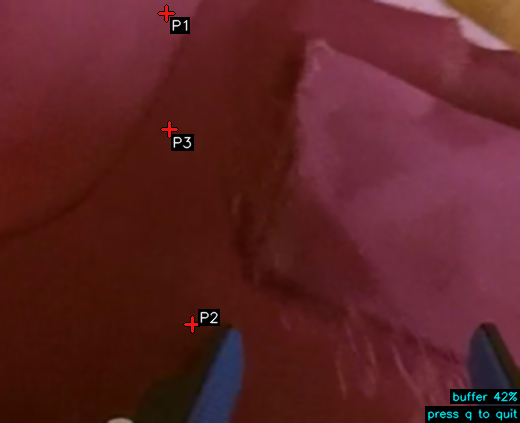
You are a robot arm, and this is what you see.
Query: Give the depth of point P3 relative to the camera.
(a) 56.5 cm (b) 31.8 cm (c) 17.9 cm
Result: c
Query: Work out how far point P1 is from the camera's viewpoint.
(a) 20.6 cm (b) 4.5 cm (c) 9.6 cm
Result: a
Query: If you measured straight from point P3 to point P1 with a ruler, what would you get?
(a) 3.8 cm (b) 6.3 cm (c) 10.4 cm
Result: b
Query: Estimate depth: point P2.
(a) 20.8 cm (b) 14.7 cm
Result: b
